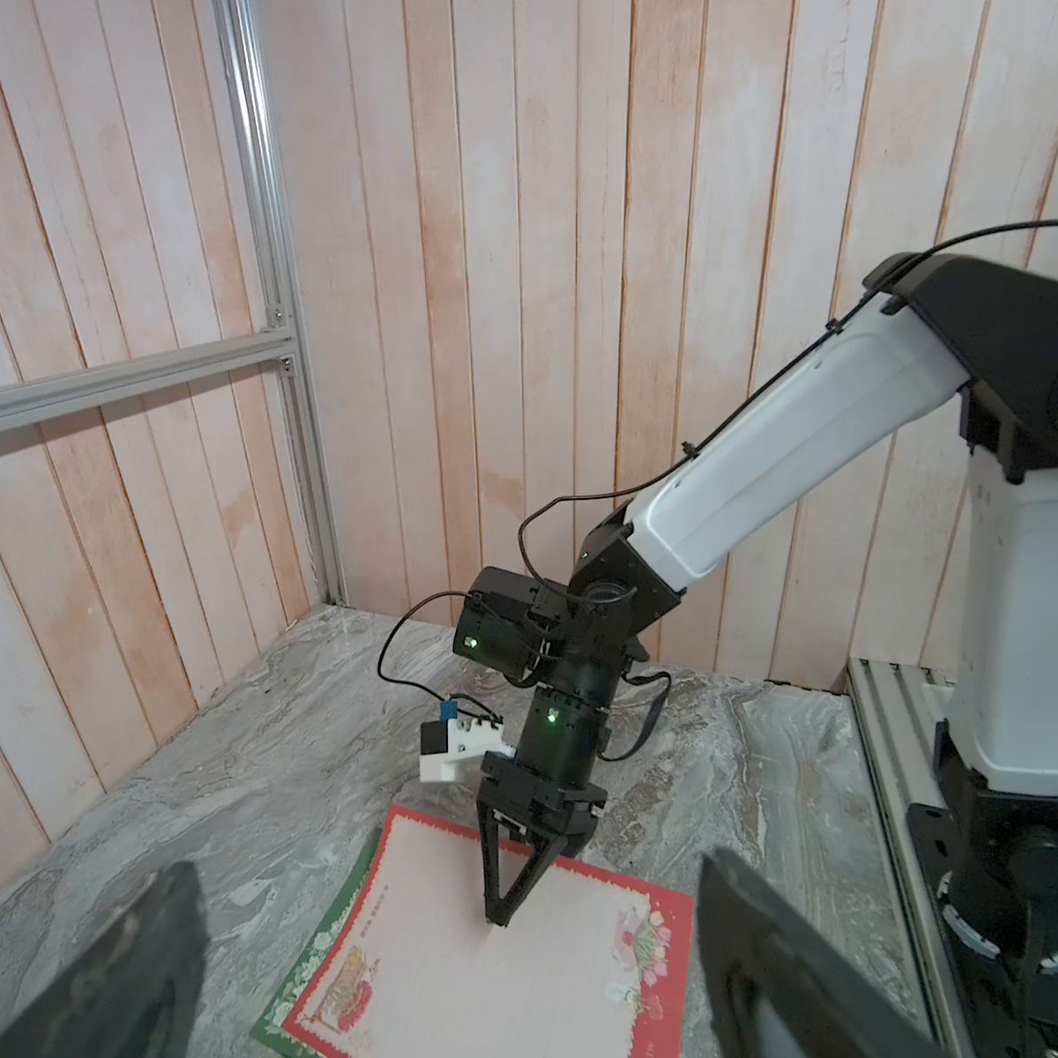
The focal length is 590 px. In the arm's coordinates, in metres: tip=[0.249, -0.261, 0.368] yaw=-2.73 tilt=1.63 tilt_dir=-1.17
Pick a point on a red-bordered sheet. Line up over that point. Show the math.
Red-bordered sheet: at (564, 982)
Going straight down, the gripper lands: below the image
Error right in the image ≈ 0.037 m
Error up in the image ≈ 0.197 m
Image right, in the arm's axes = (cos(yaw), sin(yaw)) = (cos(-2.73), sin(-2.73)) = (-0.916, -0.400)
Image up, in the arm's axes = (-sin(yaw), cos(yaw)) = (0.400, -0.916)
Move = error right × image right + error up × image up = 0.037 × (-0.916, -0.400) + 0.197 × (0.400, -0.916) = (0.045, -0.195) m
New position = tip + move = (0.249, -0.261) + (0.045, -0.195) = (0.294, -0.456) m
Length of the move = √(0.045² + (-0.195)²) = 0.200 m
Lined up before moving (within 0.02 m)? 0.200 ≥ 0.02, so no
